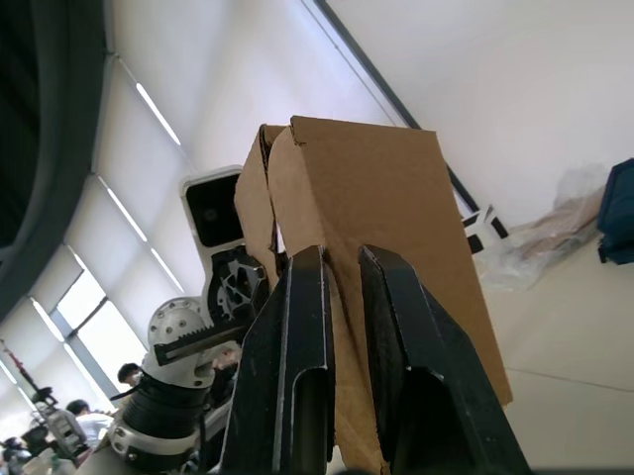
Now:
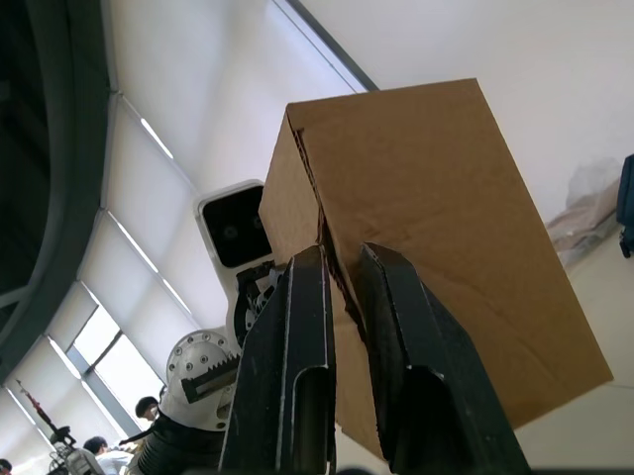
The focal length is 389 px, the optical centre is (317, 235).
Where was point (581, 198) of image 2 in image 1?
[568, 201]
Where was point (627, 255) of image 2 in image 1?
[603, 261]
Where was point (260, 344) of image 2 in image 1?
on the gripper
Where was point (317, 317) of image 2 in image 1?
on the gripper
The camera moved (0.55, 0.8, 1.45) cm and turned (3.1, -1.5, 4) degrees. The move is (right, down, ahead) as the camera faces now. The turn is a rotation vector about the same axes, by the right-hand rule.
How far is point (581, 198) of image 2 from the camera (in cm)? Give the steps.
Same point in image 1: (568, 201)
Lens distortion: small
Without the rotation = (568, 201) rotated by (-3.1, 1.5, -4) degrees = (579, 204)
Parallax in y = 204 - 198 = 6 px, too small to triangulate
Depth by eye ≈ 62.5 cm
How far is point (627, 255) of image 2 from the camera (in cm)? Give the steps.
Same point in image 1: (603, 261)
Lens distortion: small
Without the rotation = (603, 261) rotated by (-3.1, 1.5, -4) degrees = (622, 262)
Parallax in y = 262 - 255 = 7 px, too small to triangulate
Depth by eye ≈ 45.1 cm
